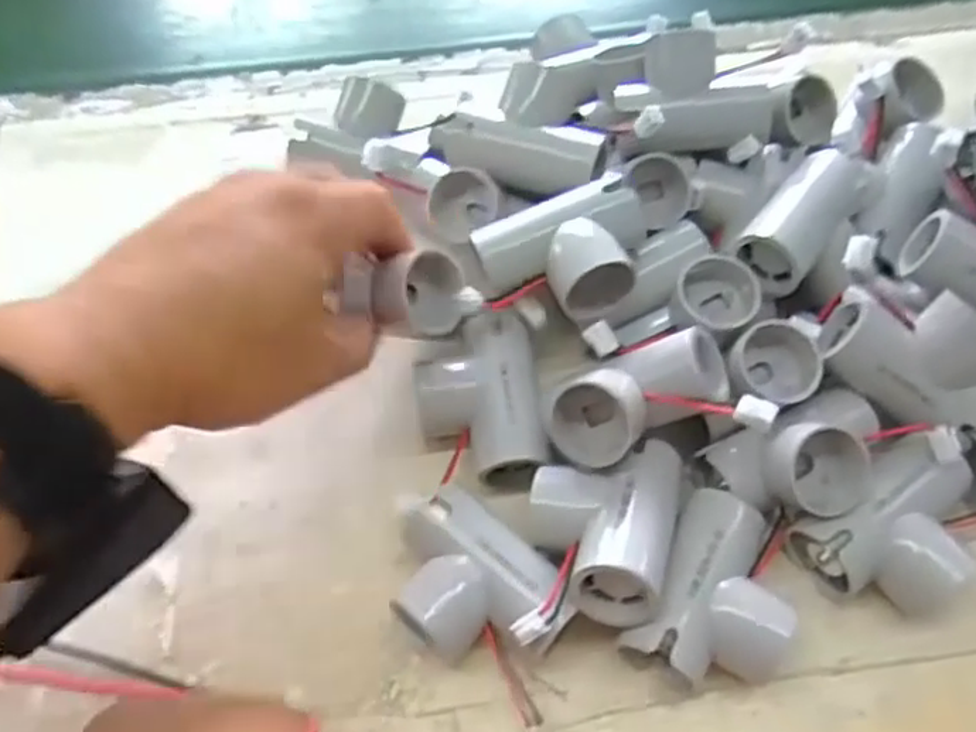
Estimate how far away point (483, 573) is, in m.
0.32
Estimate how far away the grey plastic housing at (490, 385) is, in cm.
38.4
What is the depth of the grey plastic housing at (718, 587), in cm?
33.9
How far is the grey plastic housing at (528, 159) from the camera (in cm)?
40.7
